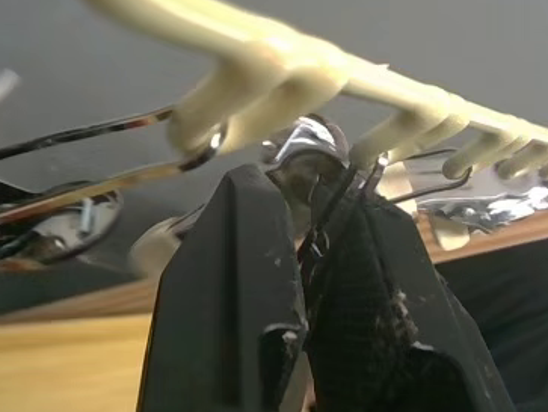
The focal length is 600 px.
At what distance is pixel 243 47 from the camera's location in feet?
0.230

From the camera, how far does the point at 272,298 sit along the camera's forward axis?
2.57 inches

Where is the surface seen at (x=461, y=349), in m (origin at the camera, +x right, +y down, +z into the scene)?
(0.019, 0.015, 0.065)

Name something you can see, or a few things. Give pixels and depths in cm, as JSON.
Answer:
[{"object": "small metal clip", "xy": [307, 144], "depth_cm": 9.5}]

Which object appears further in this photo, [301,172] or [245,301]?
[301,172]

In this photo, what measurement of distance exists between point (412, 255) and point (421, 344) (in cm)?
1.4

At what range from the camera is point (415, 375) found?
66 mm

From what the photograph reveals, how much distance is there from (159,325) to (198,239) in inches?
0.46

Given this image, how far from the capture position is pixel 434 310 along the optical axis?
0.224 ft

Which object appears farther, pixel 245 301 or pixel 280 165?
pixel 280 165

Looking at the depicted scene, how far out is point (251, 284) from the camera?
0.217 feet

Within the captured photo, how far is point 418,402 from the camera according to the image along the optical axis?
67mm

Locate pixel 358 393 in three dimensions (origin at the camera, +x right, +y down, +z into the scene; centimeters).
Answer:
(0.9, 2.1, 7.0)

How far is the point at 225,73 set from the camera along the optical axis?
0.233 feet

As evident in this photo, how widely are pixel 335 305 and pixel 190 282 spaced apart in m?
0.021

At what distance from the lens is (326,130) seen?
9.7 centimetres
